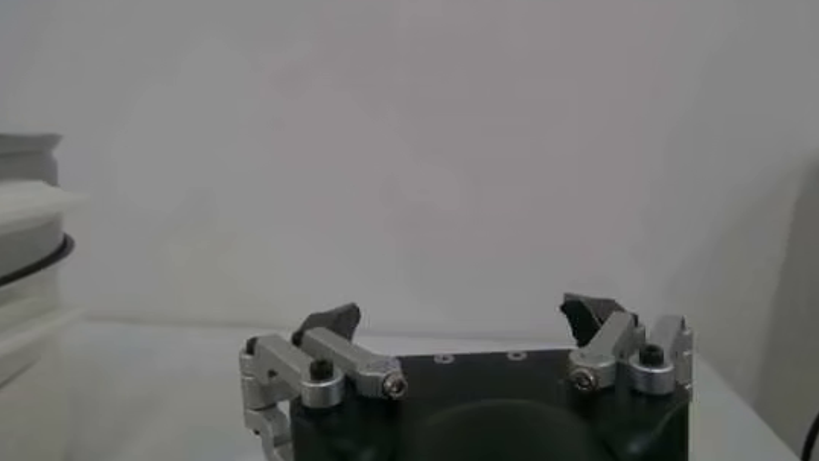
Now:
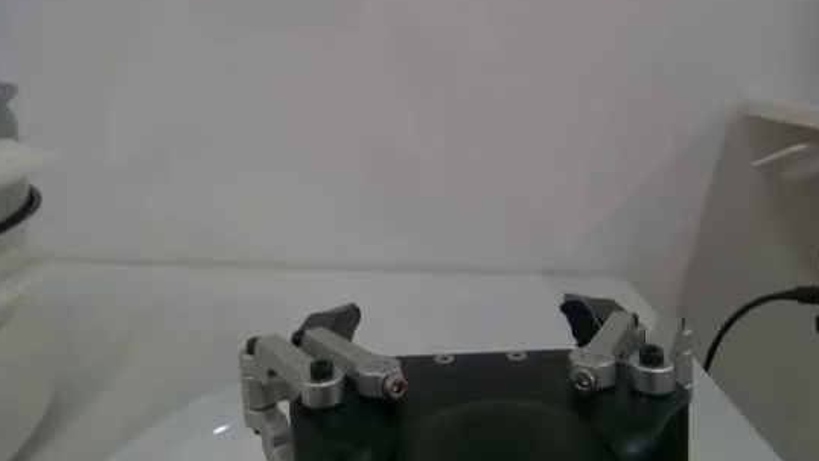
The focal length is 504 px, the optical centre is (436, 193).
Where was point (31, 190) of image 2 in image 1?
[64, 239]
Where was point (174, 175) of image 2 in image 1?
[216, 234]
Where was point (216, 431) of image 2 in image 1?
out of view
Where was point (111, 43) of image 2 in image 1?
[166, 105]
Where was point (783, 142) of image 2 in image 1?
out of view
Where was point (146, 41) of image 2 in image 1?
[198, 103]
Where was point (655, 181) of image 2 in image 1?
[722, 241]
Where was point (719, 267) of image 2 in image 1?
[805, 340]
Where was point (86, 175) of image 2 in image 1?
[133, 233]
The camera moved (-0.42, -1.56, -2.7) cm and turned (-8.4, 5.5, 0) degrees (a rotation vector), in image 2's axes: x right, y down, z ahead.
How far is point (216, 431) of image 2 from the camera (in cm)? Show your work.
Same point in image 1: out of view, so can't triangulate
Depth ≈ 32.1 cm
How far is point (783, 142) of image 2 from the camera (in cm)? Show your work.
Same point in image 1: out of view, so can't triangulate
Depth ≈ 52.8 cm
